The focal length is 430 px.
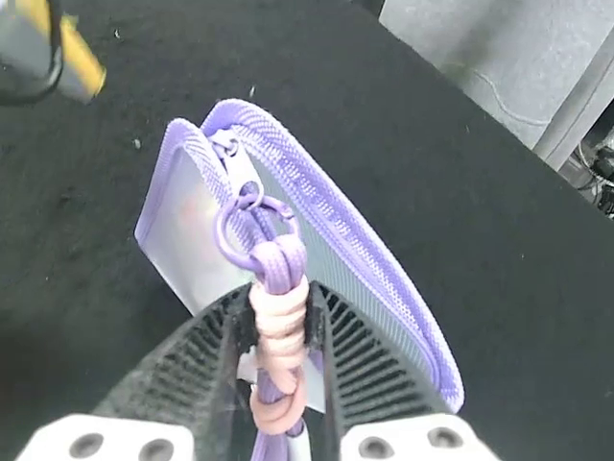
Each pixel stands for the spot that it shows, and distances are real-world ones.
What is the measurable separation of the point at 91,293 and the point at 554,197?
1.302ft

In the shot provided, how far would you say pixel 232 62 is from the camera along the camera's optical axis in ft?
1.295

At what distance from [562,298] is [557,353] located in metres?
0.047

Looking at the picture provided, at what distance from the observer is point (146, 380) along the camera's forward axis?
0.308 ft

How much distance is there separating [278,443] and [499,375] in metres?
0.258

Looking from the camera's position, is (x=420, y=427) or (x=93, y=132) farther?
(x=93, y=132)

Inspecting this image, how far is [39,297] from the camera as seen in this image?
302mm

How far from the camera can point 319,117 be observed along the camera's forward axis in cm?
39.0

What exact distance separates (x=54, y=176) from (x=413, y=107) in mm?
312

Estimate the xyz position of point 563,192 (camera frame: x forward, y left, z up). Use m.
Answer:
(0.403, -0.242, 0.030)

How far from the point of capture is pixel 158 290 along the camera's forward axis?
0.317 metres

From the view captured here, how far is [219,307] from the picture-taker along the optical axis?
12.0 cm

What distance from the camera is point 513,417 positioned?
32.6cm

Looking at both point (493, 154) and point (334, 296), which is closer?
point (334, 296)

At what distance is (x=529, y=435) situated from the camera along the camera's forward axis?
1.061 ft

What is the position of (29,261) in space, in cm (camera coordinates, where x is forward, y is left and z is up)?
(30.8, 19.2, -2.6)

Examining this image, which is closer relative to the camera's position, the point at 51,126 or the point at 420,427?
the point at 420,427
